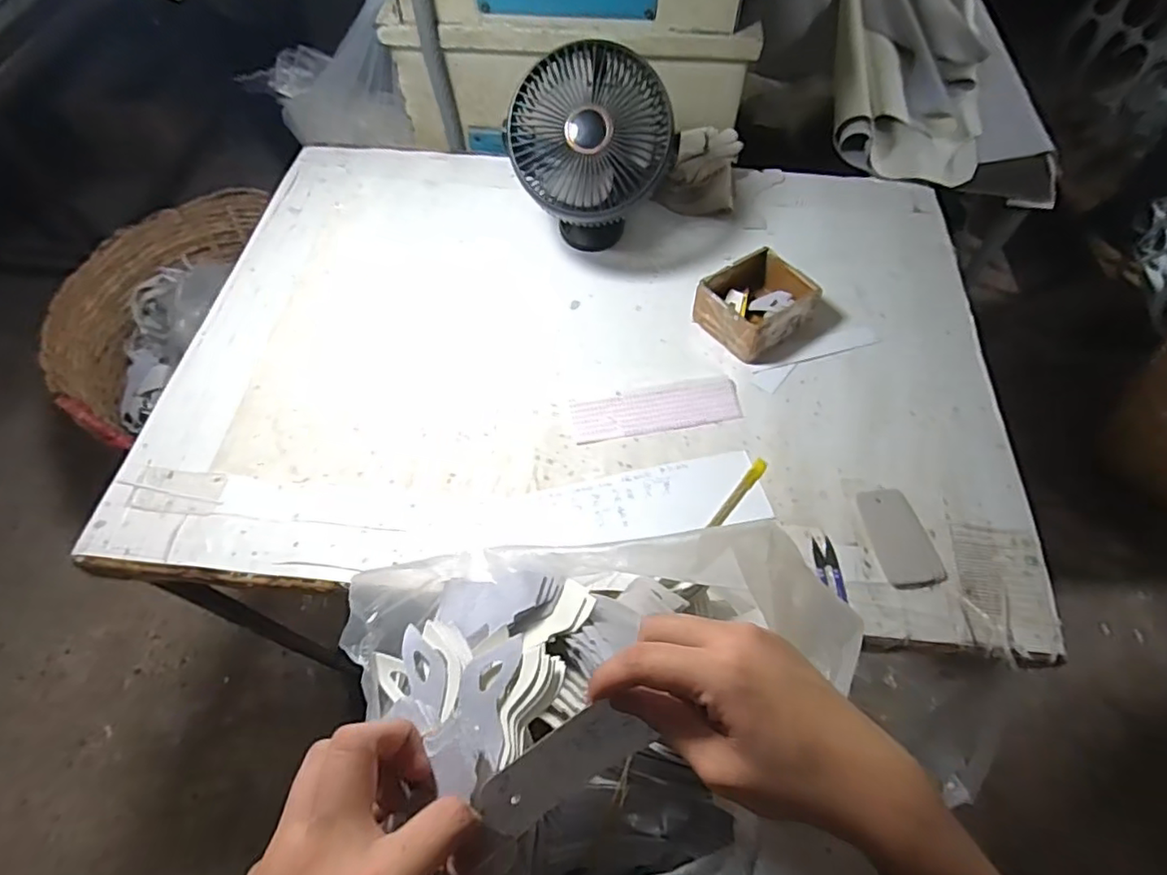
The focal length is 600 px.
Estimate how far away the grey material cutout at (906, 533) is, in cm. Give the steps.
Endpoints: (871, 490), (921, 587)
Actual span ≈ 11.7 cm
Span in the image = √((921 − 871)² + (587 − 490)²) = 109 px
Distance = focal length × actual span ÷ span in the image = 600 × 11.7 ÷ 109 = 64.4 cm
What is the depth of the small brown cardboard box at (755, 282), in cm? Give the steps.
Endpoints: (787, 262), (717, 341)
Actual span ≈ 13.7 cm
Span in the image = √((787 − 717)² + (341 − 262)²) = 106 px
Distance = focal length × actual span ÷ span in the image = 600 × 13.7 ÷ 106 = 77.5 cm
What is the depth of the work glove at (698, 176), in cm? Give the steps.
Endpoints: (702, 127), (702, 216)
Actual span ≈ 13.4 cm
Span in the image = 216 − 127 = 89 px
Distance = focal length × actual span ÷ span in the image = 600 × 13.4 ÷ 89 = 90.3 cm
